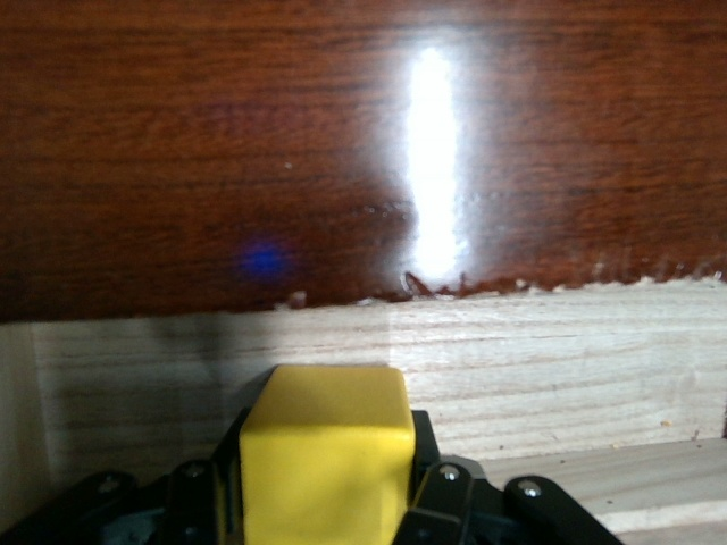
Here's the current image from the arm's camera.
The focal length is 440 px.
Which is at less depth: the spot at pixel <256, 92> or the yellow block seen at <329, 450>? The spot at pixel <256, 92>.
